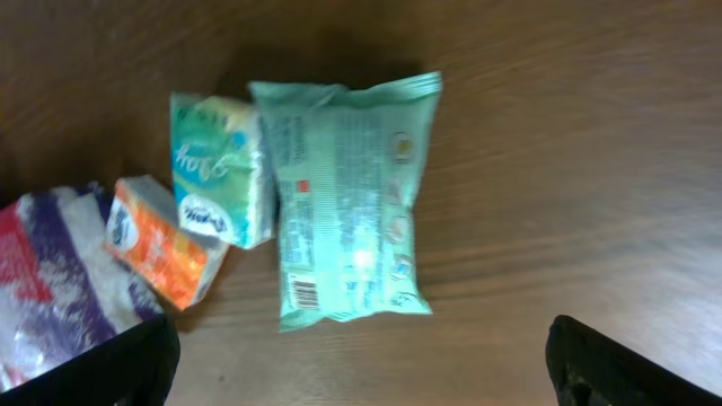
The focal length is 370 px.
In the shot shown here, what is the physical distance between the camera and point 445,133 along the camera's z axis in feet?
0.563

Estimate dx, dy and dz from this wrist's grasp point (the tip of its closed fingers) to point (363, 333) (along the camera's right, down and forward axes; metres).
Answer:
(0.004, 0.043, 0.122)

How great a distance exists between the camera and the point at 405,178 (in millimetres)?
155

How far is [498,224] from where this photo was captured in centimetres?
17.4

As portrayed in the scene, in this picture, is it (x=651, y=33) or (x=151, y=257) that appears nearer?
(x=651, y=33)

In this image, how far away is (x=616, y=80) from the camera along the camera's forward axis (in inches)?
5.70

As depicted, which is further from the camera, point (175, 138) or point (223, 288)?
point (223, 288)

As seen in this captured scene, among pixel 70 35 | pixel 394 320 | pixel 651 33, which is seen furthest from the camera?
pixel 70 35

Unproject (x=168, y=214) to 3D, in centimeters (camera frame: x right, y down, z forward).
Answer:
(-11.2, 0.8, 21.6)

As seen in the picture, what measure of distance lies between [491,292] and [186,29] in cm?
21.7

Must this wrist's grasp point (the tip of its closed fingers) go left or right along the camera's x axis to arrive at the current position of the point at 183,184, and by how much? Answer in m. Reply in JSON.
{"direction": "left", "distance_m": 0.090}

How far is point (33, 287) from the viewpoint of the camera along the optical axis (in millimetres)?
213

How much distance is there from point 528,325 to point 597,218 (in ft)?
0.204

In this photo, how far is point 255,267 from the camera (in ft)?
0.758

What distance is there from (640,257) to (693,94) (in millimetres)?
68

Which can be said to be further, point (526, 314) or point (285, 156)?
point (526, 314)

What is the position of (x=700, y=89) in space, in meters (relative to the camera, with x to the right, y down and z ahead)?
(0.129, -0.042, 0.137)

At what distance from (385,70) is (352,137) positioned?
0.144ft

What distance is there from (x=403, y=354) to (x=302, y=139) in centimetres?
13.7

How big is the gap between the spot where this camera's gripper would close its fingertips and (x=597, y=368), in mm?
53

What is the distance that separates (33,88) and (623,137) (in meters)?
0.359

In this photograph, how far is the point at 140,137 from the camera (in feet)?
0.771

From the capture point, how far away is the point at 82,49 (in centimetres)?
23.2

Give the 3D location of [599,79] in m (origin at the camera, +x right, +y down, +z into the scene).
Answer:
(0.098, -0.049, 0.146)

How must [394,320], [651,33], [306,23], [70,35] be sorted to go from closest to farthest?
[651,33], [306,23], [394,320], [70,35]

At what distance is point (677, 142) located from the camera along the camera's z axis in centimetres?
14.3

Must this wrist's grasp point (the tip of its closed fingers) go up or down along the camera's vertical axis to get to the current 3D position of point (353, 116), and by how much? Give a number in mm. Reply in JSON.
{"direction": "up", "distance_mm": 70}
